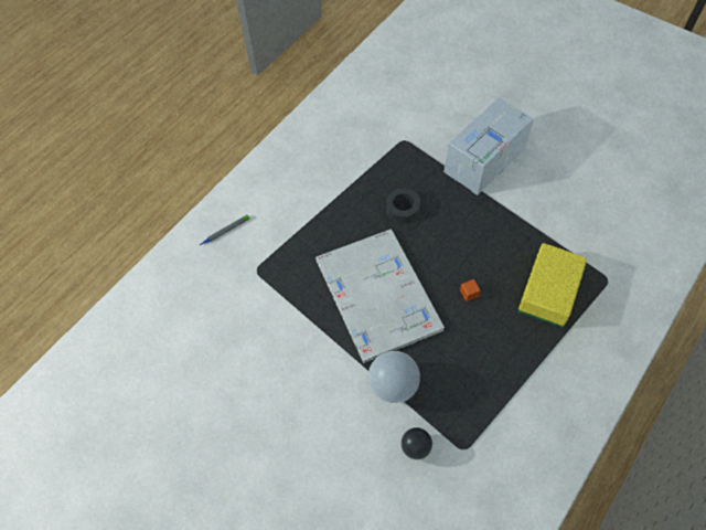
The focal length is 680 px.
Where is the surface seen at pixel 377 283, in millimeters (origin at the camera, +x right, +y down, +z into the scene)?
(36, 26, 978)

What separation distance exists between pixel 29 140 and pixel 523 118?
5.779 feet

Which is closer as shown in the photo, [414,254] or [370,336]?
[370,336]

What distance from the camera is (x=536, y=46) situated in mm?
1227

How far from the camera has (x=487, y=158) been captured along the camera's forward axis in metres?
1.01

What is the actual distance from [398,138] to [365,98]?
0.10 metres

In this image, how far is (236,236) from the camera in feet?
3.40

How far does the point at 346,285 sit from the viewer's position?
977mm

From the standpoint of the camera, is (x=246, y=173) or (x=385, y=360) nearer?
(x=385, y=360)

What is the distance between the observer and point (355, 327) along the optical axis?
944 millimetres

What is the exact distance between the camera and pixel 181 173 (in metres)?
2.12

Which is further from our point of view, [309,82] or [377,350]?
[309,82]

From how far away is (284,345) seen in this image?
3.105 feet

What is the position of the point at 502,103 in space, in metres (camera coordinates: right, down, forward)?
(0.233, -0.252, 1.062)

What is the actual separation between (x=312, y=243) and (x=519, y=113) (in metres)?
0.38

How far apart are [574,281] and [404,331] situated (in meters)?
0.24

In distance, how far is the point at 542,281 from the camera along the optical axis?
3.090ft
